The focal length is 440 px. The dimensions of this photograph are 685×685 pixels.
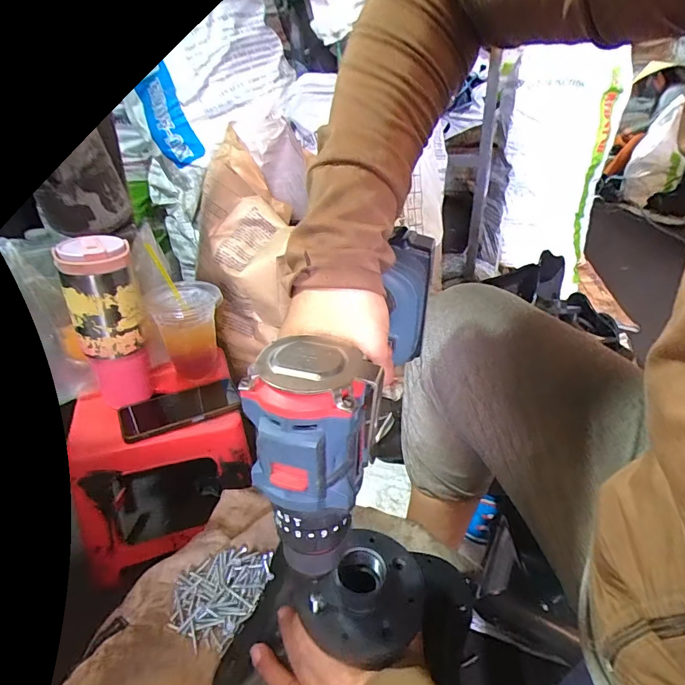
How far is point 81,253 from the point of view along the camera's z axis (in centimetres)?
51.3

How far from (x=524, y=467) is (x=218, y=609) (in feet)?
0.98

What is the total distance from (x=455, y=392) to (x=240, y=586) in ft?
0.92

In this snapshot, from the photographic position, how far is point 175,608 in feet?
1.22

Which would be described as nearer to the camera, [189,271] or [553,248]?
[189,271]

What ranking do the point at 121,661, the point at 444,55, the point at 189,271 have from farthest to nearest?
the point at 189,271 → the point at 121,661 → the point at 444,55

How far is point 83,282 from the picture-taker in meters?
0.52

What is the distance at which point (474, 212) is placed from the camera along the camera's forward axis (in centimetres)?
156.9

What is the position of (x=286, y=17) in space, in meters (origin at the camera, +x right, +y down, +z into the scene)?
(-0.126, -0.732, 0.984)

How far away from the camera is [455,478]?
0.54m

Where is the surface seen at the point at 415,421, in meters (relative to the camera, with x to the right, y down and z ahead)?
(0.088, 0.095, 0.523)

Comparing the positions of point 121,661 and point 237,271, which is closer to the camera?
point 121,661

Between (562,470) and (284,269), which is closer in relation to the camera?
(562,470)

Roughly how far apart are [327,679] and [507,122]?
169.3 centimetres

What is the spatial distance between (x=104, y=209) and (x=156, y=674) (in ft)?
1.75

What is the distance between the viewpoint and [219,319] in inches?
35.43

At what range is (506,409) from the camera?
1.394 ft

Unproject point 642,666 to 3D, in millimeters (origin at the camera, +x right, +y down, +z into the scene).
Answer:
(161, 174, 235)

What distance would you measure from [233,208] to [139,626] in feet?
2.26

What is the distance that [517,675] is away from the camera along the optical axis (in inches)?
22.34

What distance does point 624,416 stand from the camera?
1.236ft

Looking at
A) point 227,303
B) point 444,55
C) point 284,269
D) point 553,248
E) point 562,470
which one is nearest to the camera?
point 444,55

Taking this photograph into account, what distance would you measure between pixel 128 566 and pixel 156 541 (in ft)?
0.17
